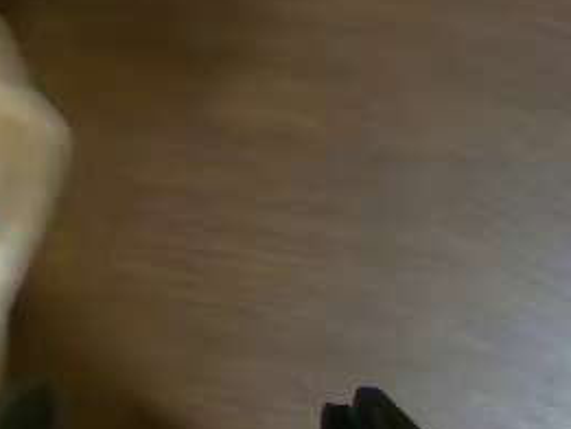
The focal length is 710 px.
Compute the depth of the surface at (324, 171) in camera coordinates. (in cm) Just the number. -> 14.6
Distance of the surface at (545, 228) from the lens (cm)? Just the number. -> 14.6
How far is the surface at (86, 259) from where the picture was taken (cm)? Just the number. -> 15.8
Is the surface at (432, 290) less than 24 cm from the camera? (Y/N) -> Y.
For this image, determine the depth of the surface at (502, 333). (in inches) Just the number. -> 6.1
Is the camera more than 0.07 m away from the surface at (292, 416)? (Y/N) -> Y.
